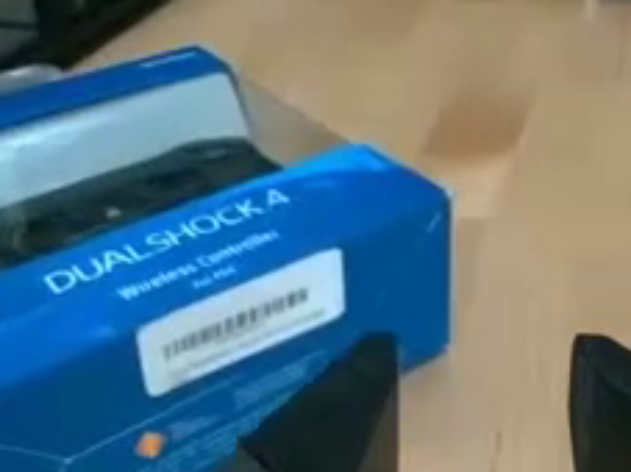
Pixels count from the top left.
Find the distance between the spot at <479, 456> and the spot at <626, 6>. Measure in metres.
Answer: 0.467
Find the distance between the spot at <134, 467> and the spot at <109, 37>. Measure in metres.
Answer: 0.422
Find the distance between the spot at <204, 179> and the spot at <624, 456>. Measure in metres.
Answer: 0.269
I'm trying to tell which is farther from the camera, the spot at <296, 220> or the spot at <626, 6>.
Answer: spot at <626, 6>
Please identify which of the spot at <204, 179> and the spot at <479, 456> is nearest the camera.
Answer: spot at <479, 456>
